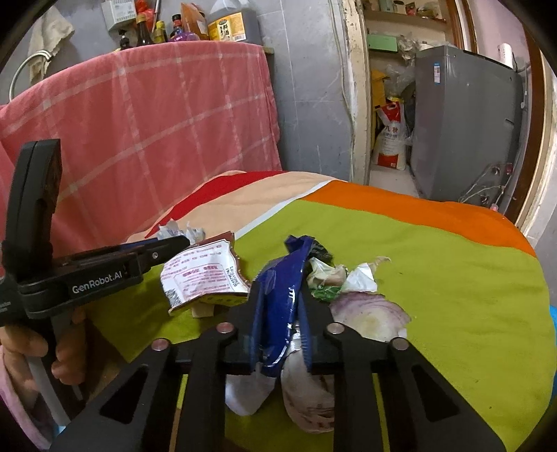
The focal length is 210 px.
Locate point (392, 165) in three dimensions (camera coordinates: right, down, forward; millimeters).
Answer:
(815, -467, 1300)

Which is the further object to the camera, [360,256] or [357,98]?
[357,98]

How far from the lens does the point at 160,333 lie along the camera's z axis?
126 mm

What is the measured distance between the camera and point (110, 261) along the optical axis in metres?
0.087

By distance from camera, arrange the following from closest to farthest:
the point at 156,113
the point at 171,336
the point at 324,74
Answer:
the point at 171,336 < the point at 156,113 < the point at 324,74

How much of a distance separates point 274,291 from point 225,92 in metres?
0.375

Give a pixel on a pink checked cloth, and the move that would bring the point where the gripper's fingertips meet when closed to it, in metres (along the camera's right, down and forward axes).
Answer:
(157, 122), offset (-0.164, -0.187, 0.102)

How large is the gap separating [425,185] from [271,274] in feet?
3.753

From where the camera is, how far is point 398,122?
1114 millimetres

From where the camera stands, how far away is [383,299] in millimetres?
106

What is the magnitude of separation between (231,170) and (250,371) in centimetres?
38.9

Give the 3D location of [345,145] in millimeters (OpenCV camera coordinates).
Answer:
(200, -250, 565)

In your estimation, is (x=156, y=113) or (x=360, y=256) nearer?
(x=360, y=256)

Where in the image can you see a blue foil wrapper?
[296,254]

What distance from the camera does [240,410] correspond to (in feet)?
0.250

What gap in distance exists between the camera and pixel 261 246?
194 millimetres

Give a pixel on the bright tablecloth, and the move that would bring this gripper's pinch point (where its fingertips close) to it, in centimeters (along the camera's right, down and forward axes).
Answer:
(453, 278), offset (14.1, 0.1, -0.3)

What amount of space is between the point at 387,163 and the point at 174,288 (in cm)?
155.1

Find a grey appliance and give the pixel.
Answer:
(463,122)

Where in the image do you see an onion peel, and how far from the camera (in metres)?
(373, 313), 0.104 metres

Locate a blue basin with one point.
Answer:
(554, 313)

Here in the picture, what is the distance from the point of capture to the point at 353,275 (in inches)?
4.82

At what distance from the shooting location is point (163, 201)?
0.925 feet
